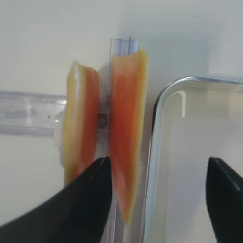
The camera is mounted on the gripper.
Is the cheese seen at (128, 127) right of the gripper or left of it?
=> Left
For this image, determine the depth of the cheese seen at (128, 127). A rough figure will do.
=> 12 centimeters
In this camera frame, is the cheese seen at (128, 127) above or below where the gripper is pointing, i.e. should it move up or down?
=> Up
